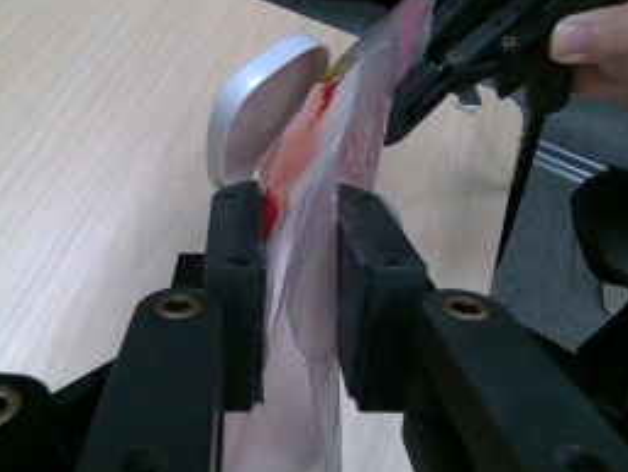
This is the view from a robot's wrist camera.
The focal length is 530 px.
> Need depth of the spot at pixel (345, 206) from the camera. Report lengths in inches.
4
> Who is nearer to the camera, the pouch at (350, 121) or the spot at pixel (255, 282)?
spot at pixel (255, 282)
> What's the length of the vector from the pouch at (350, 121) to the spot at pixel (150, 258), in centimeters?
28
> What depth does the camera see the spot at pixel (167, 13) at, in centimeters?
48
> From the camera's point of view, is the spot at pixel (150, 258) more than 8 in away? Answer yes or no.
yes
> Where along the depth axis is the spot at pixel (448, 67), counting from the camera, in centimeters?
23
